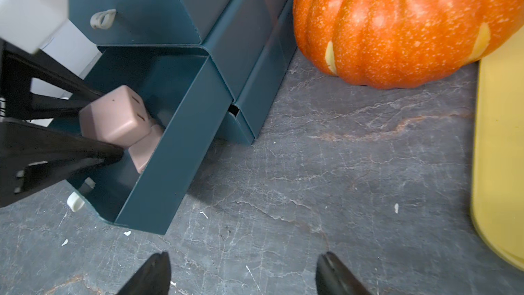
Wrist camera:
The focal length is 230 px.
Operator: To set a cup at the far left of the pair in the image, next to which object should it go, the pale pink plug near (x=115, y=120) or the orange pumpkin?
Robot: the pale pink plug
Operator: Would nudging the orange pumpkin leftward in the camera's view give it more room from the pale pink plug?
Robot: no
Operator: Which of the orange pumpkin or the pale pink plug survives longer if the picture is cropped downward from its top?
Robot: the pale pink plug
